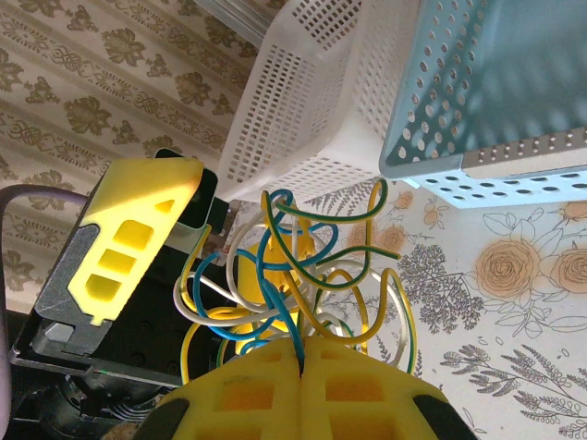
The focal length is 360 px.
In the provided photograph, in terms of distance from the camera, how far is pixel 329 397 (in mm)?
65

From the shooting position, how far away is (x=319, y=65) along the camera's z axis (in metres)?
0.593

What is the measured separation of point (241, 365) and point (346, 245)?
30.7 cm

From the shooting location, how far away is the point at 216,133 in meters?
0.727

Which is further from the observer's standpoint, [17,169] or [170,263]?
[17,169]

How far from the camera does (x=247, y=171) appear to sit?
50.0cm

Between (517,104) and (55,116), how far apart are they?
0.652 meters

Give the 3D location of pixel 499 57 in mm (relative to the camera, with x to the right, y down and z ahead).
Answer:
(175, -137, 301)

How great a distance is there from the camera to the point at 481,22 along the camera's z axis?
31.4 centimetres

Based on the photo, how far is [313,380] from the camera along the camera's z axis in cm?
6.9

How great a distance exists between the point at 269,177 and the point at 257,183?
0.022 m

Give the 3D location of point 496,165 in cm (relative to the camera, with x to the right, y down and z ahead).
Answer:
(9.9, -2.7, 17.3)

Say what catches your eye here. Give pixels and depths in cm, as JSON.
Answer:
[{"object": "white basket", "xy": [311, 100], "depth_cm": 57.3}]

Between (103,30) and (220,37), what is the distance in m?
0.214

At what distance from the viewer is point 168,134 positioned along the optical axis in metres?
0.680

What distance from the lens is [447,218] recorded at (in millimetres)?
286

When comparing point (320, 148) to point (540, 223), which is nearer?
point (540, 223)

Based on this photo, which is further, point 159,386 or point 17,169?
point 17,169
